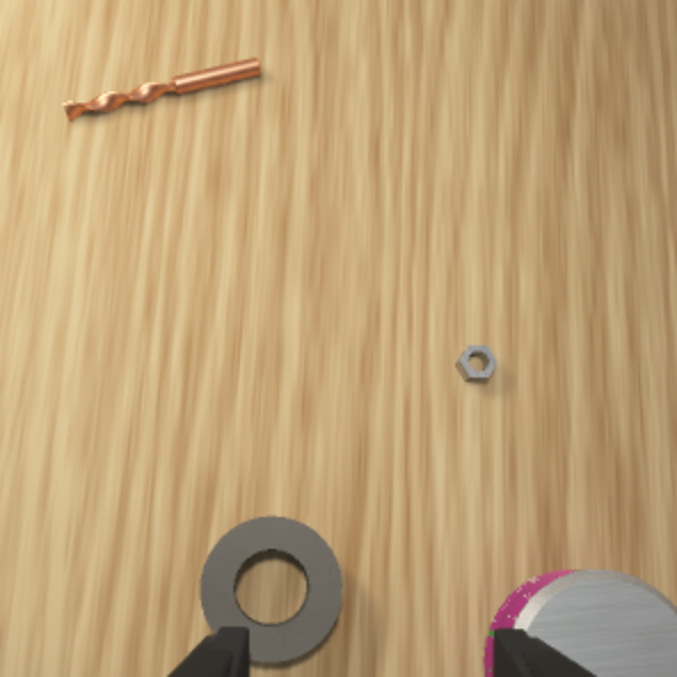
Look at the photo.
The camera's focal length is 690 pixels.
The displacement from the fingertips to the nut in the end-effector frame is 0.071 m right, 0.055 m up and 0.210 m forward.
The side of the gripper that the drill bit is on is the left.
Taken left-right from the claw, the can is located 0.109 m right.
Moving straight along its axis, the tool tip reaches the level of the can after 0.143 m.
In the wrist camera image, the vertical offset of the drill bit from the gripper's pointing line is 0.192 m up.
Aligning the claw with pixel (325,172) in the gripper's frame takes 0.006 m left and 0.150 m up.
